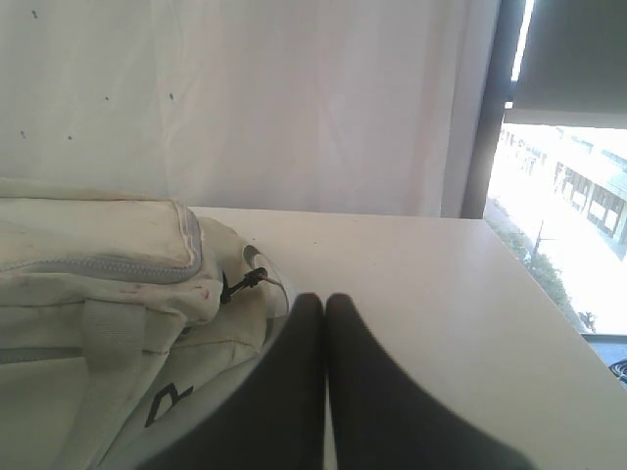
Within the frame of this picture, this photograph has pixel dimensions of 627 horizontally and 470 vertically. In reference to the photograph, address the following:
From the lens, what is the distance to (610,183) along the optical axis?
4.461 feet

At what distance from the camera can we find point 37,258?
333 mm

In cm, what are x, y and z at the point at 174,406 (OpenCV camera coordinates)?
(-10.6, 14.8, 37.4)

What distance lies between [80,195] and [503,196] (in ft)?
3.737

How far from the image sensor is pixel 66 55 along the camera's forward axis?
2.344 feet

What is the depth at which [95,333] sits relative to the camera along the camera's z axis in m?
0.320

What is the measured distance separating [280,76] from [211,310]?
443mm

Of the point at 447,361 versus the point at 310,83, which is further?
the point at 310,83

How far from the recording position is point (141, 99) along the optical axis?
739 millimetres

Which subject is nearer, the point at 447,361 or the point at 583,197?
the point at 447,361

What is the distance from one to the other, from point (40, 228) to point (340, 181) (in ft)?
1.528

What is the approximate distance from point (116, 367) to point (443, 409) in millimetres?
303

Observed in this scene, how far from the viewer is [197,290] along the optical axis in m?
0.379

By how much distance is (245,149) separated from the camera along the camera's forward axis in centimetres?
76.9

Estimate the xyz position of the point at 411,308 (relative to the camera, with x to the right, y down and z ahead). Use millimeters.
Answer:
(105, 100, 513)

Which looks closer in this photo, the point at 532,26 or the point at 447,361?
the point at 447,361

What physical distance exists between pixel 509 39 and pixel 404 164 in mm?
405

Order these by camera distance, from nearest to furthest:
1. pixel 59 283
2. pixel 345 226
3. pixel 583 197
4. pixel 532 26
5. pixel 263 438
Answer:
1. pixel 263 438
2. pixel 59 283
3. pixel 345 226
4. pixel 532 26
5. pixel 583 197

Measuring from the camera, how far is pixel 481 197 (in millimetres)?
1083

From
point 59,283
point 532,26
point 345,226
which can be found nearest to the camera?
point 59,283

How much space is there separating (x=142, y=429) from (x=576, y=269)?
1.489 metres

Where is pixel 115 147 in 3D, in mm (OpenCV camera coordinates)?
(-313, -107, 770)

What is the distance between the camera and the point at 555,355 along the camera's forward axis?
44.7cm
